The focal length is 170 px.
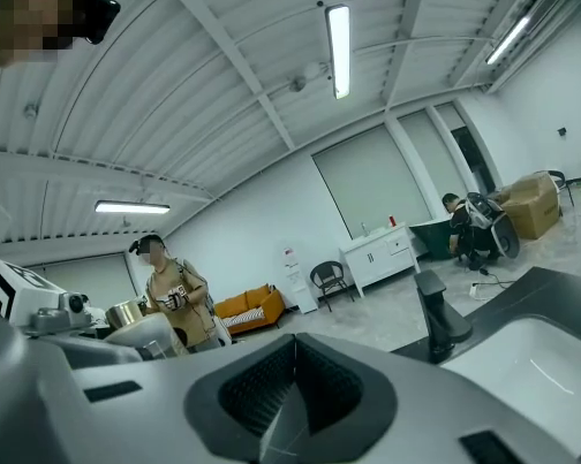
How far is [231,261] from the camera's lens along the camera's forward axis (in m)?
3.352

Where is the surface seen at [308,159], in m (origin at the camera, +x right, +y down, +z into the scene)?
(0.318, -1.329, 3.084)

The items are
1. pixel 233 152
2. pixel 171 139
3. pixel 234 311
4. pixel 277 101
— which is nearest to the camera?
pixel 171 139

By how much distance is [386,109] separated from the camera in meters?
2.604

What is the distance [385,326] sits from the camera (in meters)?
1.472

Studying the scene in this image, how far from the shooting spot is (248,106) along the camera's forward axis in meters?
1.893

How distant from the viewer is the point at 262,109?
203.5cm

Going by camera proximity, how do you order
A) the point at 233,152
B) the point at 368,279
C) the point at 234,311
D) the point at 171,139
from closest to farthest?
the point at 171,139 → the point at 368,279 → the point at 233,152 → the point at 234,311

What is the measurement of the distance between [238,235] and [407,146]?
354.3 cm

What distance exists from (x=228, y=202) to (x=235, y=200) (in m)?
0.159

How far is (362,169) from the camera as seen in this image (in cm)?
292.5

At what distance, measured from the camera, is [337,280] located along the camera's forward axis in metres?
2.523

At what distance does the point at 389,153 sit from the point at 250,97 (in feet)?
8.262

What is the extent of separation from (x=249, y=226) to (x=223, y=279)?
125.0 cm

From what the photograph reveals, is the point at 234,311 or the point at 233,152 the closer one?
the point at 233,152

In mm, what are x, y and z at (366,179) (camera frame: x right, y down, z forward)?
(1327, -959, 2909)

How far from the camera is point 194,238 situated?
3573 mm

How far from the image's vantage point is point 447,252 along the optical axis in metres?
1.993

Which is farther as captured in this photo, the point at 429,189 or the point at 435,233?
the point at 429,189

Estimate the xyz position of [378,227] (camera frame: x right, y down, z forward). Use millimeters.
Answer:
(1532, -100, 2841)

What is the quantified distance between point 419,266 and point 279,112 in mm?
3101

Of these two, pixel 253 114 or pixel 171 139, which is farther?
pixel 253 114

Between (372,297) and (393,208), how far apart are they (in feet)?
5.272
